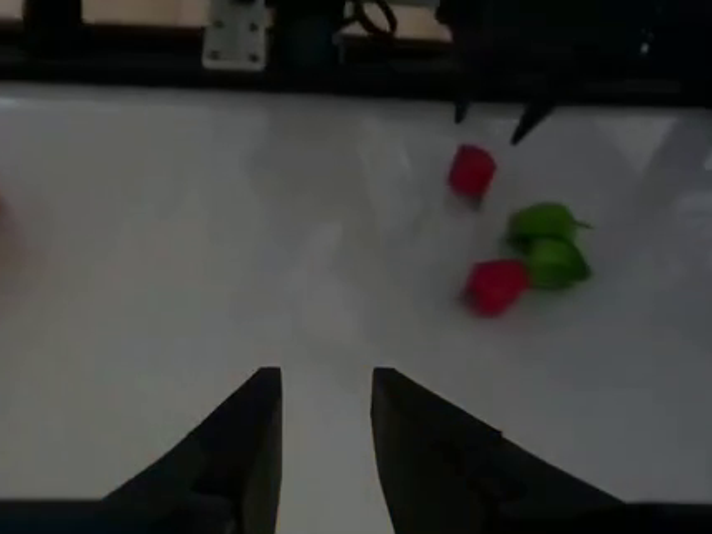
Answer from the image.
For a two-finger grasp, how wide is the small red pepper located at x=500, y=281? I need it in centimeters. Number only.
3.6
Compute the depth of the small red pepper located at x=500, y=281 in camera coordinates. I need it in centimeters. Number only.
29.4
